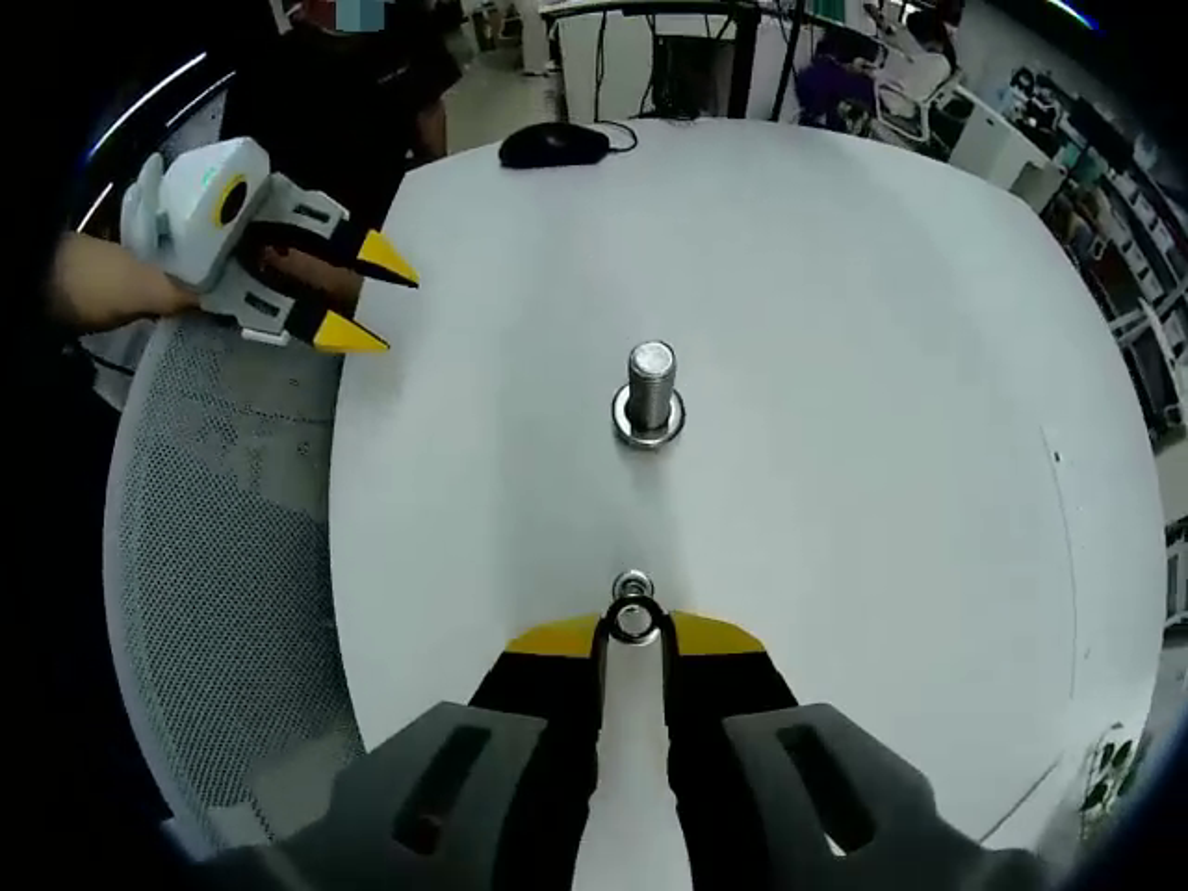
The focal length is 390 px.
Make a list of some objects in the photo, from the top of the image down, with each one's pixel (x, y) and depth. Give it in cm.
- black computer mouse: [542, 143]; 29.3 cm
- silver metal bolt: [648, 413]; 18.3 cm

